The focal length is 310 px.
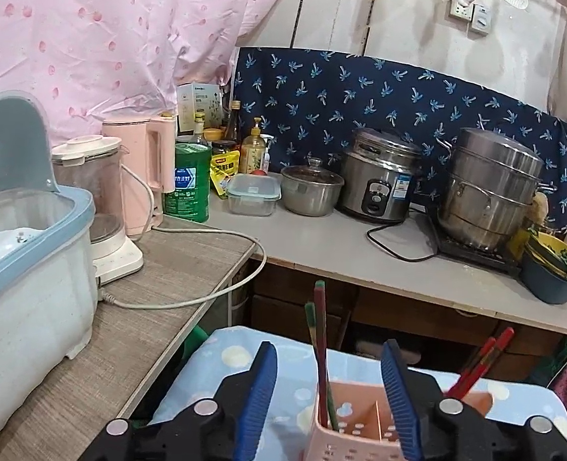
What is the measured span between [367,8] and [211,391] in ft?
4.312

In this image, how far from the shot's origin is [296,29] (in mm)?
1076

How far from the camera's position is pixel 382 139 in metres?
0.825

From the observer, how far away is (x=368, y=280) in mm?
625

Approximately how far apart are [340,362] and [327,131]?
0.894 meters

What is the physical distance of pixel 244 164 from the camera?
3.389ft

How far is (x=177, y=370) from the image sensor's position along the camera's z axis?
43.0 cm

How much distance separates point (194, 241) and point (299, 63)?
31.39 inches

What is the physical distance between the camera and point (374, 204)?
0.870 m

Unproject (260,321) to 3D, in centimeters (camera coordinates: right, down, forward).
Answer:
(-7.2, 26.4, 88.3)

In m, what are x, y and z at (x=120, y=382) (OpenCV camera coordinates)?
(-0.203, 0.172, 0.303)

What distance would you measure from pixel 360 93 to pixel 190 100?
0.588 metres

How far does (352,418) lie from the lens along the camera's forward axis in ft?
0.887

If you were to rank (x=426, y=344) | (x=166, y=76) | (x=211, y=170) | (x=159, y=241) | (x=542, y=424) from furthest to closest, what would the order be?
1. (x=426, y=344)
2. (x=211, y=170)
3. (x=166, y=76)
4. (x=159, y=241)
5. (x=542, y=424)

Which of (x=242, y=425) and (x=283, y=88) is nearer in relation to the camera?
(x=242, y=425)

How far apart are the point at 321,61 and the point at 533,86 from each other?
2.870 feet

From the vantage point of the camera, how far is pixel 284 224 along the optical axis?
82.5 centimetres

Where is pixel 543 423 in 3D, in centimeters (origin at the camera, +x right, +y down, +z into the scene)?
(6.7, 5.0, 4.8)

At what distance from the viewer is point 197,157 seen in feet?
2.250

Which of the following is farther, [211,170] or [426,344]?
[426,344]

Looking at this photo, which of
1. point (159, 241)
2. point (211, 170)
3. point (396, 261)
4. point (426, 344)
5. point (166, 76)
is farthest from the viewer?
point (426, 344)

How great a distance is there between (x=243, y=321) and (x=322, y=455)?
68.9 centimetres
